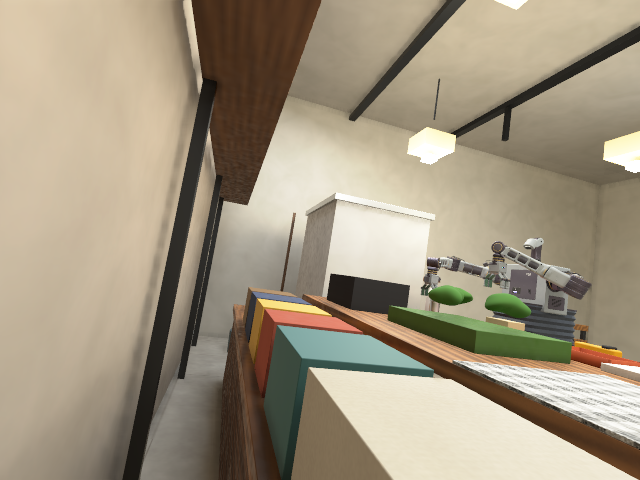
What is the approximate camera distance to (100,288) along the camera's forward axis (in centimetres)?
70.5

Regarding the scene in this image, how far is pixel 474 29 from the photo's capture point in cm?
289.0

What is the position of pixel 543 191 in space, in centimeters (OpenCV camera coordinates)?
(364.5, -79.1, 552.3)

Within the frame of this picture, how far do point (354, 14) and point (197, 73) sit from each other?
220.4 cm

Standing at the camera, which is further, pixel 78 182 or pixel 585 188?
pixel 585 188

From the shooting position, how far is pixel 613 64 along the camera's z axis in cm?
303.8

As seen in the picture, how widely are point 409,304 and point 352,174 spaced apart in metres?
2.350

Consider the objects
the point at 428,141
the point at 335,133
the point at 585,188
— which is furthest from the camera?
the point at 585,188

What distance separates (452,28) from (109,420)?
138.10 inches

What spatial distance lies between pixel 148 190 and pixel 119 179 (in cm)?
24.3

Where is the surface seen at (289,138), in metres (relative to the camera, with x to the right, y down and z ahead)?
(-0.401, -1.335, 4.454)

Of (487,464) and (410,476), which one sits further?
(487,464)

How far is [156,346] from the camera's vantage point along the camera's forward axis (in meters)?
1.176

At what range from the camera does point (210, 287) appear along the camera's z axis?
4.094 m

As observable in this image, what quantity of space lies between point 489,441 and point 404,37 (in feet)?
11.481

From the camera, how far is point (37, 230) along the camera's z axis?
0.440 meters

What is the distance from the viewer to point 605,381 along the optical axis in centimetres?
86.3

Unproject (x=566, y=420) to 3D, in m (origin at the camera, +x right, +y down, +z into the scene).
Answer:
(0.399, 0.292, 0.548)

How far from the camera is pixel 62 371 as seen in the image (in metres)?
0.594

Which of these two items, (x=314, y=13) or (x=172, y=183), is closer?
(x=314, y=13)

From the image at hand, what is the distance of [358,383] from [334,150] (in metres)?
4.369

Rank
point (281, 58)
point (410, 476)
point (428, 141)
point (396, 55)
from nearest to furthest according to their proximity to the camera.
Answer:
point (410, 476) → point (281, 58) → point (428, 141) → point (396, 55)

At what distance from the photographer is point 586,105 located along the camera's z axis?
3.691 m
